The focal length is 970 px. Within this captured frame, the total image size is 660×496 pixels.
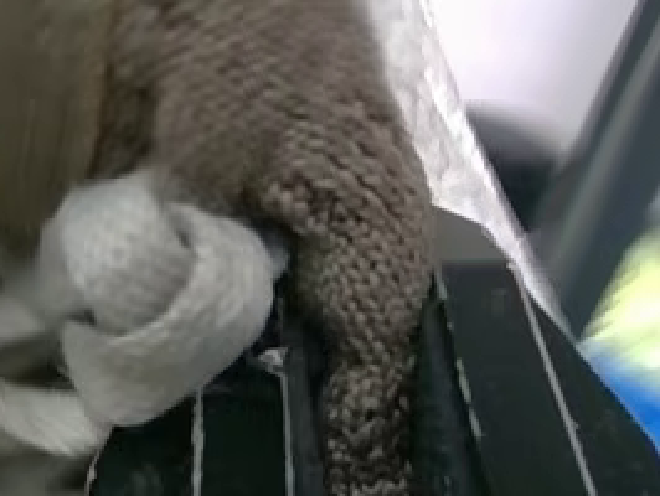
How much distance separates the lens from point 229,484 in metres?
0.065

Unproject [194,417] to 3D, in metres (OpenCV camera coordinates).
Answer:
(-0.010, 0.012, 0.069)

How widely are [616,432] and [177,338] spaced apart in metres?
0.031

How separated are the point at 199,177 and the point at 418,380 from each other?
0.93 inches

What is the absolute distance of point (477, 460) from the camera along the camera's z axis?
0.227ft

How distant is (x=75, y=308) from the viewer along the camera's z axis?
69mm

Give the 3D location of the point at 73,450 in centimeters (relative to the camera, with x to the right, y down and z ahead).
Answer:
(-2.0, 1.6, 7.7)

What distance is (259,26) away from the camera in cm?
6.9

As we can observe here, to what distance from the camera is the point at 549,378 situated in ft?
0.237

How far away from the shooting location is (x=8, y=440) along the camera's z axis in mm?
84

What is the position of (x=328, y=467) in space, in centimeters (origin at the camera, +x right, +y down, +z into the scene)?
(0.0, 1.7, 7.8)

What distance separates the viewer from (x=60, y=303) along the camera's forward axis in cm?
7.0

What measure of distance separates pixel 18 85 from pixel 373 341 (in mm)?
33

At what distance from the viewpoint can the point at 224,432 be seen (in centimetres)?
6.8

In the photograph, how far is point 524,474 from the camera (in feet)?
0.223

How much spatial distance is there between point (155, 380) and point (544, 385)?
0.028 metres

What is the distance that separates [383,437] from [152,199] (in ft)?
0.089
